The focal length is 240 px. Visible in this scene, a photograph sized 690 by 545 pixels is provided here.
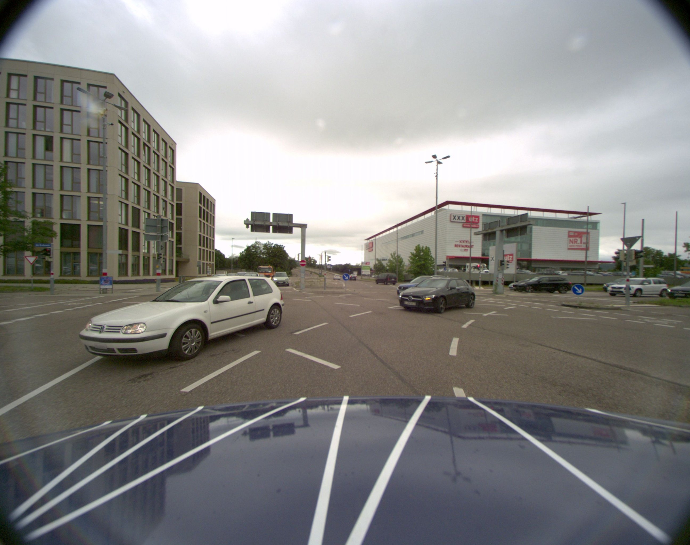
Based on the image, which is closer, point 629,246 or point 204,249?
point 629,246

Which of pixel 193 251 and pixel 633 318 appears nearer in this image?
pixel 633 318

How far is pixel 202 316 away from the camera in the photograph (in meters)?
4.52

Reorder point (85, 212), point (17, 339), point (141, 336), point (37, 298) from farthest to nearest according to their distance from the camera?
point (85, 212) > point (37, 298) > point (17, 339) > point (141, 336)

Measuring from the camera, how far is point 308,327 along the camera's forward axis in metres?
7.36

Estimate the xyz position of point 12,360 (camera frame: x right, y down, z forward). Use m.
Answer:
(-6.37, 1.62, 4.63)

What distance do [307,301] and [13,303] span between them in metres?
15.2

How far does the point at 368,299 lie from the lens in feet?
51.4

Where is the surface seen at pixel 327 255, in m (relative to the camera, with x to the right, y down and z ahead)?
(-1.75, -1.78, 21.97)

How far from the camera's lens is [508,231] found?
20991 mm

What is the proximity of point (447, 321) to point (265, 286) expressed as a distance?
6298 millimetres

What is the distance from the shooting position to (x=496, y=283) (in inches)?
841

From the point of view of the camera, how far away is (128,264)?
1334 inches

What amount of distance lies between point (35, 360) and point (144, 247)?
41.5 metres

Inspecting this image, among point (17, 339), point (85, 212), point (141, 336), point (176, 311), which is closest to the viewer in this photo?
point (141, 336)

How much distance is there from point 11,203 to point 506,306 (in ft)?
123

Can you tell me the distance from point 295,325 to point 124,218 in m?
40.0

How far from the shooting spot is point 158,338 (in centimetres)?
381

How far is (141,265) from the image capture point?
36739 millimetres

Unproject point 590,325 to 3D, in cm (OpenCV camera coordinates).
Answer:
(851, 175, 845)

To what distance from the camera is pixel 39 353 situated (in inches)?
196

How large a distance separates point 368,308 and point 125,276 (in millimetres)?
38081

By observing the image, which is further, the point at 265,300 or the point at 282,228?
the point at 282,228
